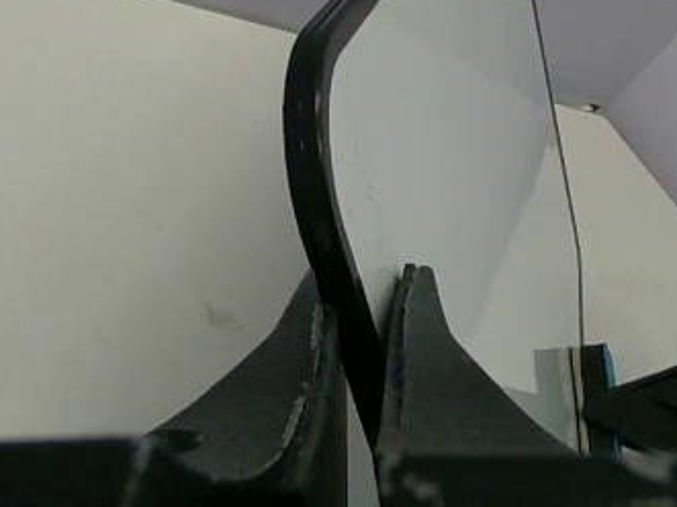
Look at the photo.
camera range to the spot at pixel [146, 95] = 46.3 cm.
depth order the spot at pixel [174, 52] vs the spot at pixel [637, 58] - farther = The spot at pixel [637, 58].
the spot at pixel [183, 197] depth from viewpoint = 42.2 cm.
